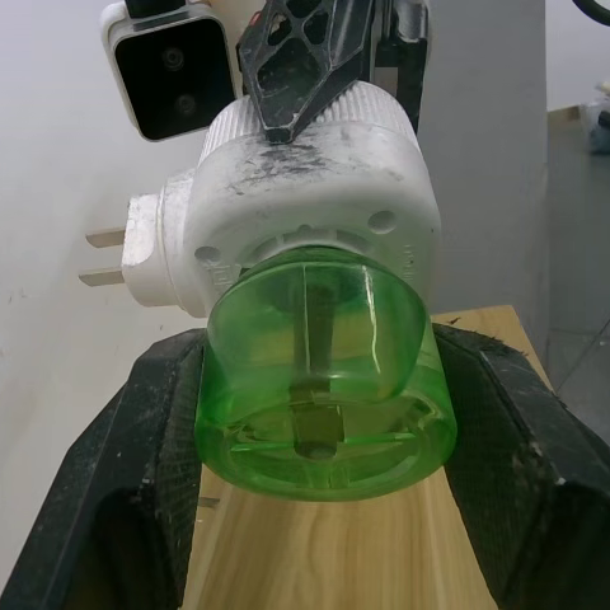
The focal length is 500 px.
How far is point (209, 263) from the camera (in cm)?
9.9
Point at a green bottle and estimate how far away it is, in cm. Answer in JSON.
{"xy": [324, 403], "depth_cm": 7.4}
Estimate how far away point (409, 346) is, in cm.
7.8
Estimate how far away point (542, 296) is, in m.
0.855
